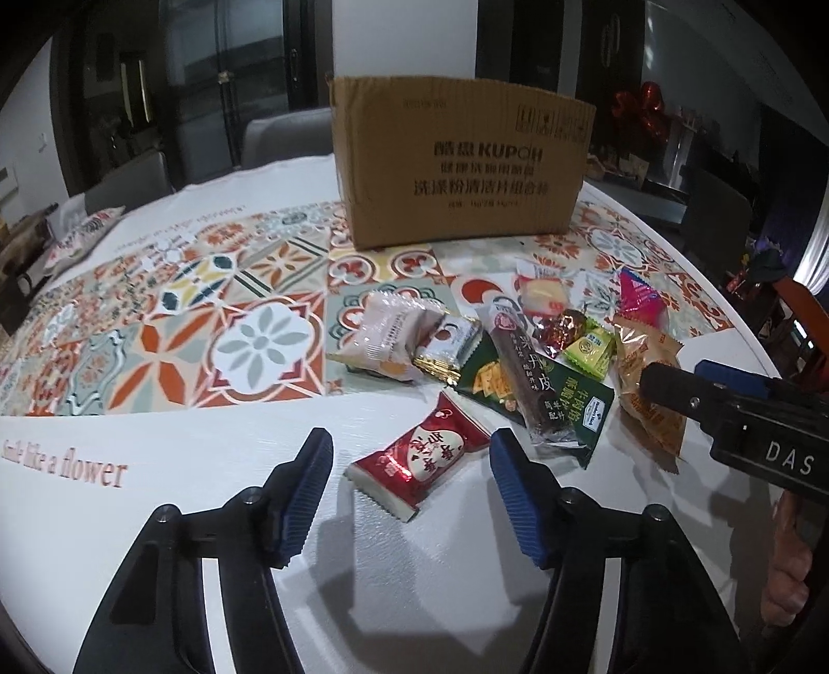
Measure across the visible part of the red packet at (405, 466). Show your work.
Physical size ≈ 5.7 cm
Endpoints: (373, 498), (464, 411)
Size in pixels = sqrt((464 - 373)^2 + (498 - 411)^2) = 126 px
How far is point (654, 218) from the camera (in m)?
2.002
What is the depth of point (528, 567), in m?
0.110
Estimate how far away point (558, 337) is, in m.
0.188
